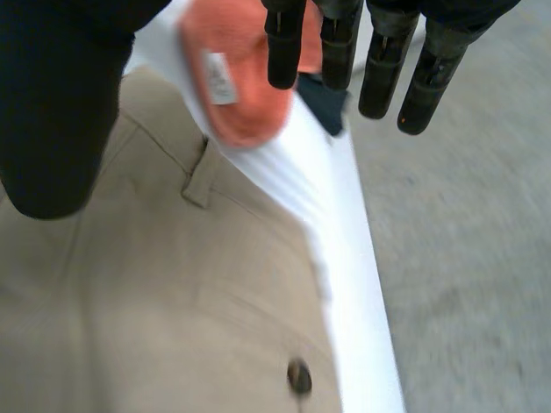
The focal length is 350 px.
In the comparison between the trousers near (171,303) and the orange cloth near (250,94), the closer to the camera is the trousers.
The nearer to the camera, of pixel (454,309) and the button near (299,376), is the button near (299,376).
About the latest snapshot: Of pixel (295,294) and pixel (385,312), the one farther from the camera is pixel (385,312).
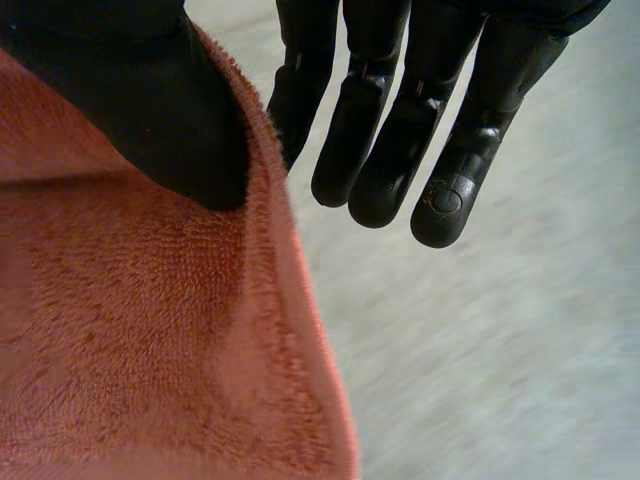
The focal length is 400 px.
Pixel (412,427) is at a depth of 58.4 centimeters.
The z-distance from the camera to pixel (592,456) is 68.1 centimeters.
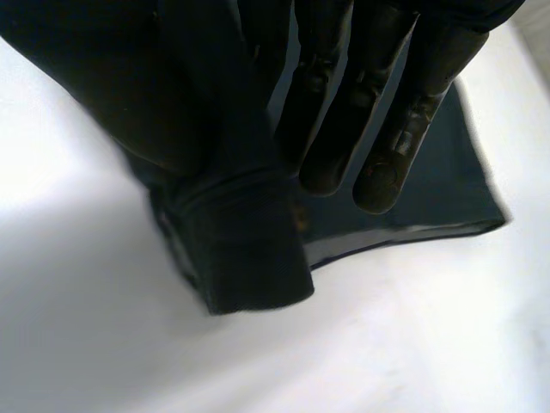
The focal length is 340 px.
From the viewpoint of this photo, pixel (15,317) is 14.8 centimeters away.
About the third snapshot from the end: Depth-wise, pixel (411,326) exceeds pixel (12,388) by 44.5 centimeters.
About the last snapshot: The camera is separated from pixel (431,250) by 29.1 centimeters.
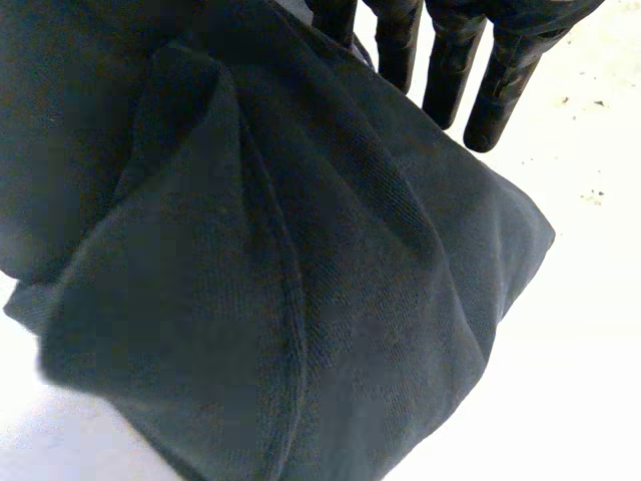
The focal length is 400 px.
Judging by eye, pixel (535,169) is 56.3 centimeters from the camera.
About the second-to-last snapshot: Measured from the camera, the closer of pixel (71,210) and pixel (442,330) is pixel (71,210).
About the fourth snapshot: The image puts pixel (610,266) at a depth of 52.5 centimeters.
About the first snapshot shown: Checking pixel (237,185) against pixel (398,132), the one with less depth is pixel (237,185).
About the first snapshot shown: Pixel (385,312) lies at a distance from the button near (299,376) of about 34.7 centimeters.
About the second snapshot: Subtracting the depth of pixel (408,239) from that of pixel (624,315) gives 12.6 centimeters.
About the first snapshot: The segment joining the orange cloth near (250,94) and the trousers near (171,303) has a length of 24.4 centimeters.
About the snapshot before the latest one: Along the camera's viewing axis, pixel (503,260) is 33.9 centimeters out.
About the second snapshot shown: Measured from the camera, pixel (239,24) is 60.4 centimeters away.
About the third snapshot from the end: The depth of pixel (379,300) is 60.1 centimeters.
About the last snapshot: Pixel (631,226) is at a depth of 50.6 centimeters.
